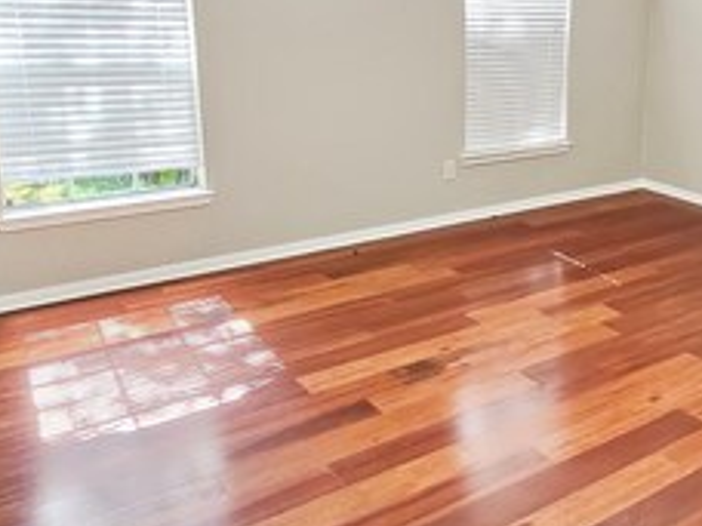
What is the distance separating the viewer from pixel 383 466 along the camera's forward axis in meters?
2.72

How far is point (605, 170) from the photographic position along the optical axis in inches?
224

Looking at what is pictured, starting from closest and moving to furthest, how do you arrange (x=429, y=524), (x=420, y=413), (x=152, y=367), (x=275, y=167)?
(x=429, y=524)
(x=420, y=413)
(x=152, y=367)
(x=275, y=167)

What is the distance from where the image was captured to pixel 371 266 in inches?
177

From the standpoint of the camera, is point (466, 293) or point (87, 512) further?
point (466, 293)

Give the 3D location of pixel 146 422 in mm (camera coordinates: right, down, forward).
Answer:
(-651, 539, 3162)

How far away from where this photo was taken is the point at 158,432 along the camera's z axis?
309 cm

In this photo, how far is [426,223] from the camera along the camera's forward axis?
5095mm

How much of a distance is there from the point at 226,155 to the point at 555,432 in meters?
2.43

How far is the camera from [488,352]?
3398mm

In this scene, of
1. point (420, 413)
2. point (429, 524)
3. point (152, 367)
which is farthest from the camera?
point (152, 367)

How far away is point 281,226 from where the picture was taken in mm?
4705

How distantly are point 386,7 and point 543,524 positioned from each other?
3.16 m

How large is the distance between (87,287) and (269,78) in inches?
52.7

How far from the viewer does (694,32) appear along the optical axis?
16.6 feet

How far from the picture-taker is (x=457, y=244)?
4.76 metres

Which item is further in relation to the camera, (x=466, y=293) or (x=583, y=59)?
(x=583, y=59)

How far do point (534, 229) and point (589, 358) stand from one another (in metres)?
1.82

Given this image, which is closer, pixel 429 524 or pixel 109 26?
pixel 429 524

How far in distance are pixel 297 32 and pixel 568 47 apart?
1.94 metres

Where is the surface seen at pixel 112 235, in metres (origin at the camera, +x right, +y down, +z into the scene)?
(-1.08, -0.16, 4.34)

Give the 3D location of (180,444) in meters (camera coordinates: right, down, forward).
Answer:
(-0.51, 0.59, 3.00)

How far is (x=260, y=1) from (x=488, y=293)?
1.92m
